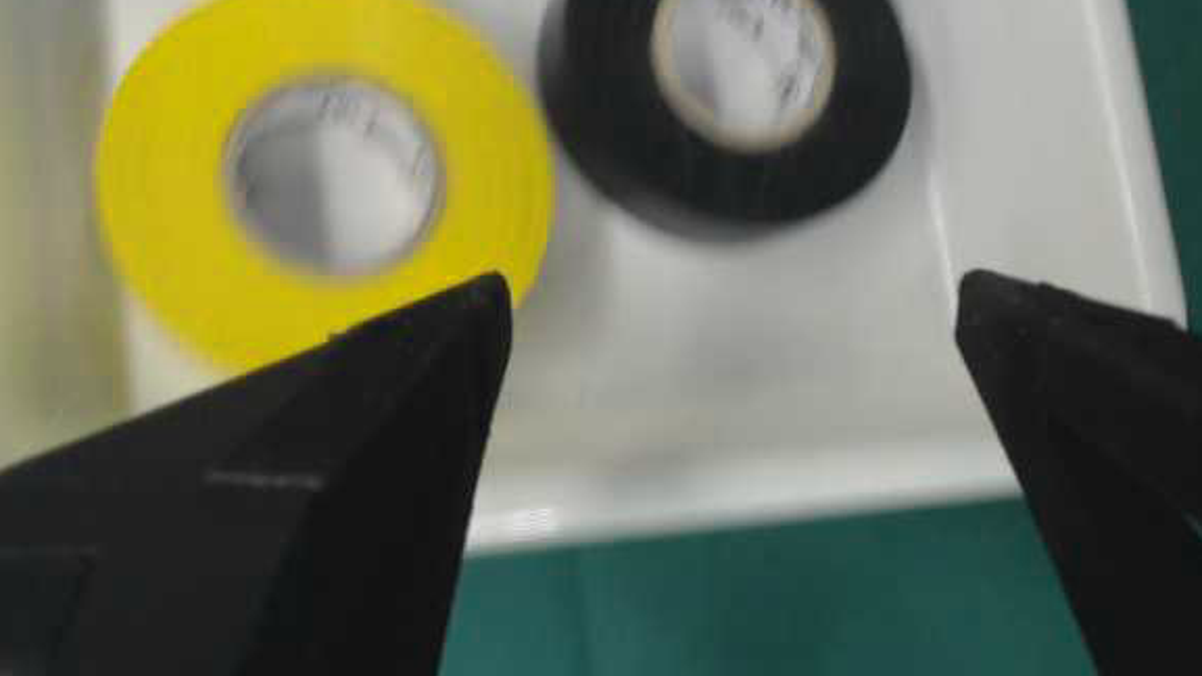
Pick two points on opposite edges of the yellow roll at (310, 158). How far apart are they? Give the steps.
True size ≈ 7.4 cm
Endpoints: (100, 209), (530, 106)
Apparent size = √((530 - 100)² + (209 - 106)²) = 442 px
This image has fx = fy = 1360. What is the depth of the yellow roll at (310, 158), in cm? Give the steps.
Distance = focal length × true size / apparent size = 1360 × 7.4 / 442 = 22.8 cm
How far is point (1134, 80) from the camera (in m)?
0.255
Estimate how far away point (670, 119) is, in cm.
24.7
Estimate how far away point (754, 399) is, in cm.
26.2
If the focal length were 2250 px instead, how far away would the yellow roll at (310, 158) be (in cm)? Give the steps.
Distance = focal length × true size / apparent size = 2250 × 7.4 / 442 = 37.7 cm
